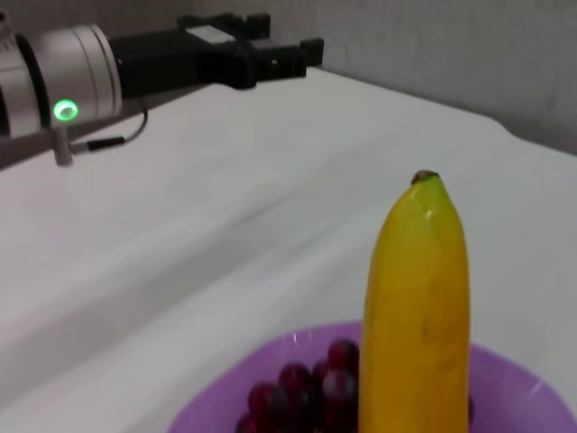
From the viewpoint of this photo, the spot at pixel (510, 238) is 488 millimeters away.
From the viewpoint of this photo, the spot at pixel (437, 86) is 711 millimeters away.
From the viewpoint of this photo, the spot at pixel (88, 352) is 407 millimeters away.
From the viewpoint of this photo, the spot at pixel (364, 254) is 478 millimeters away.
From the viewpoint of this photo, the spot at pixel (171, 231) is 519 millimeters away.
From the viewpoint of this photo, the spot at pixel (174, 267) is 478 millimeters away.
